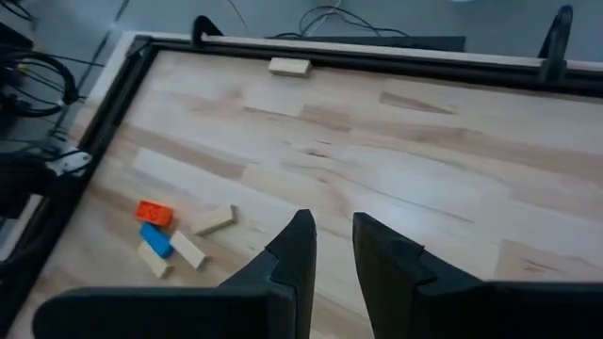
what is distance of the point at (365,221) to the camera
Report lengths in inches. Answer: 3.9in
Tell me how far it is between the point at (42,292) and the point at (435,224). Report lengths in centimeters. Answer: 73.9cm
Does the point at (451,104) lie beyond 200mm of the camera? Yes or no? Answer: yes
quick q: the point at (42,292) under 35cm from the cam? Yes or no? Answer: no
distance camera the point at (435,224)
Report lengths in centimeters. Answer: 36.4cm
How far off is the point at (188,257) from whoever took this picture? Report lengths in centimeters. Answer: 47.9cm
